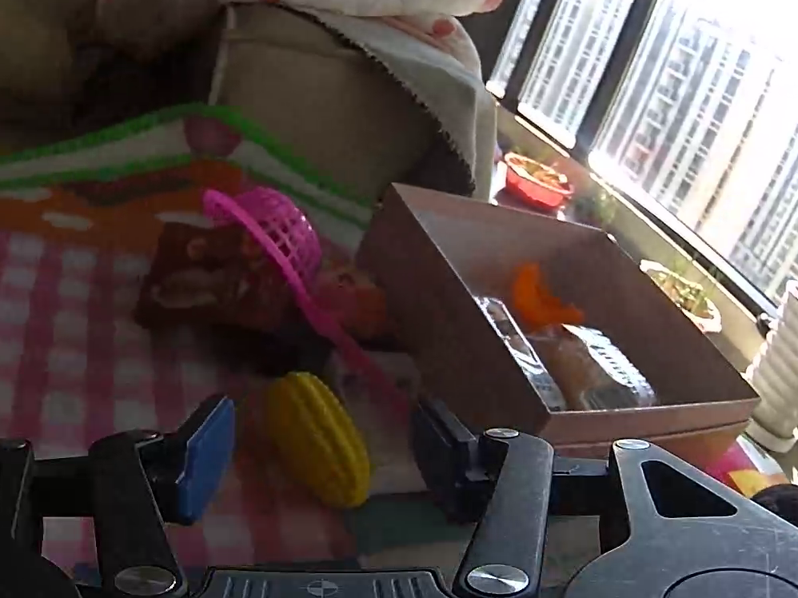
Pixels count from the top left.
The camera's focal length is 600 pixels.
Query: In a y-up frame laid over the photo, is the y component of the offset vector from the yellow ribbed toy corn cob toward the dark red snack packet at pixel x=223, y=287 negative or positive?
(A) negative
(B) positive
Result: B
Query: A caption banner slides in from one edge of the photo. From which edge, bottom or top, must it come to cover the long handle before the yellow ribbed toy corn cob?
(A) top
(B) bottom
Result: A
